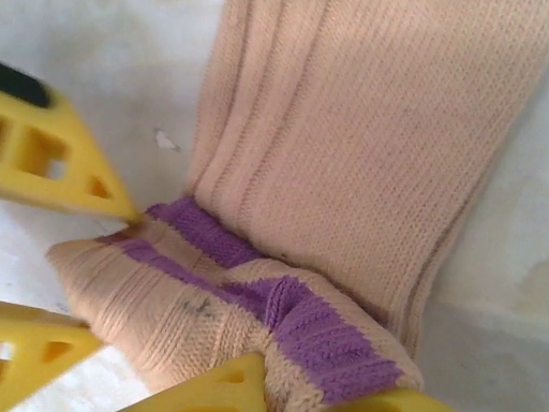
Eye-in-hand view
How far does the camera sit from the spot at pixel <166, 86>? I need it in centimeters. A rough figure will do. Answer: I'd say 14 cm.
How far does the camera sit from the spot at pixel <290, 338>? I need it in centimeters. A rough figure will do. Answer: I'd say 8 cm.
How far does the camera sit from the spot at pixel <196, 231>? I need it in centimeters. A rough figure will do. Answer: I'd say 11 cm.
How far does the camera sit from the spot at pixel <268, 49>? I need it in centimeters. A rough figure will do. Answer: I'd say 11 cm.
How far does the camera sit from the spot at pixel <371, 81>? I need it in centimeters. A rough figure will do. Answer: I'd say 10 cm.
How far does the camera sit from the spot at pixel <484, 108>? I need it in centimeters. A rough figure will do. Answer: I'd say 9 cm.
